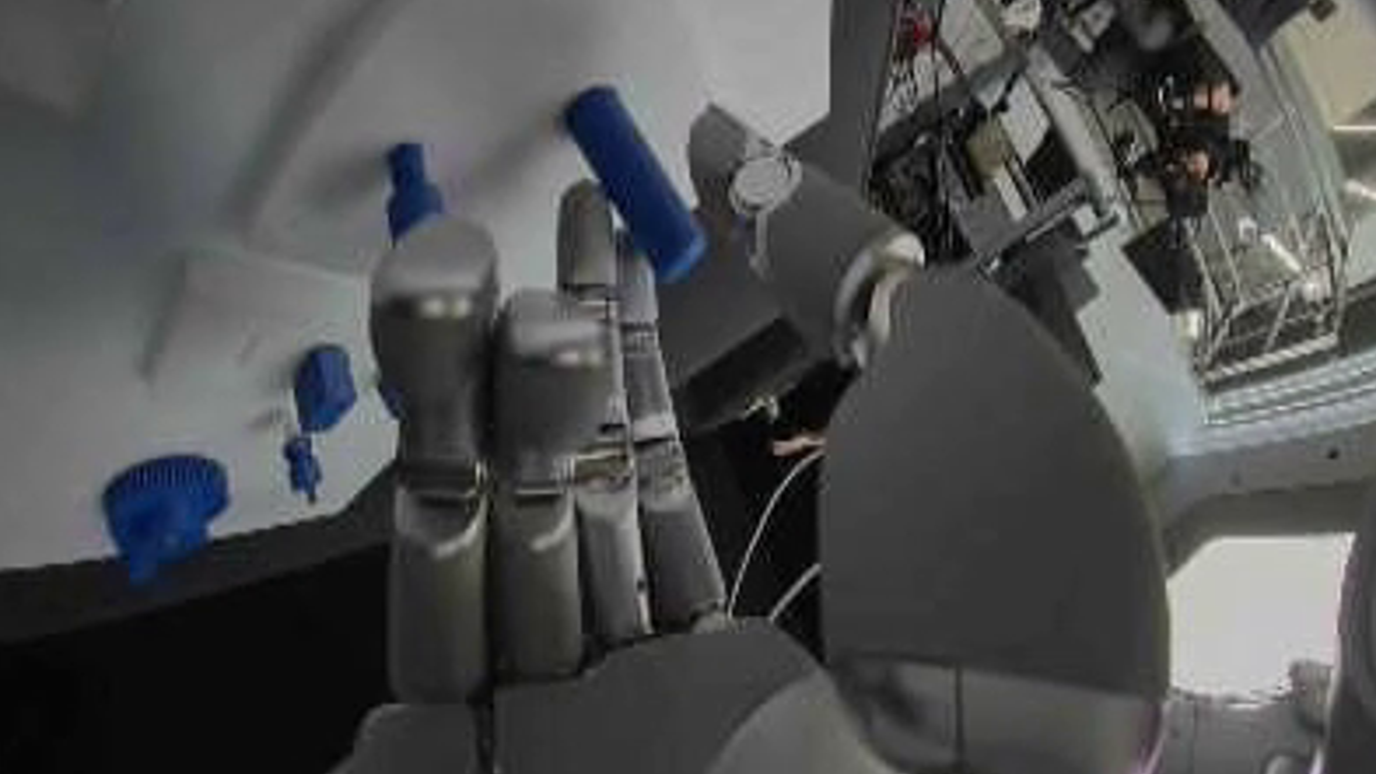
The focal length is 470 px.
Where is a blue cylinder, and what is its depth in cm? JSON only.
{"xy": [659, 222], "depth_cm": 11.2}
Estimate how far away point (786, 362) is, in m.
1.421
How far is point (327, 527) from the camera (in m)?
0.311
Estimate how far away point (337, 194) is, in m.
0.091
